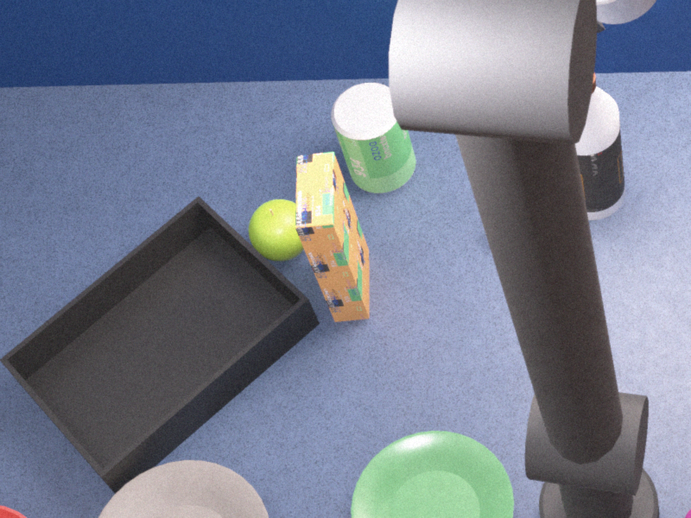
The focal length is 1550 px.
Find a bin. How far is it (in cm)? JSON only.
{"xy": [161, 343], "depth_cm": 164.8}
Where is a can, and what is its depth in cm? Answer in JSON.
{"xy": [372, 139], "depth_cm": 160.5}
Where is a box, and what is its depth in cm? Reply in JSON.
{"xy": [332, 236], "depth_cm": 147.9}
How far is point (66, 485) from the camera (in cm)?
158.5
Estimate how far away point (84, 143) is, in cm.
181.6
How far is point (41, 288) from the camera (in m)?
1.72
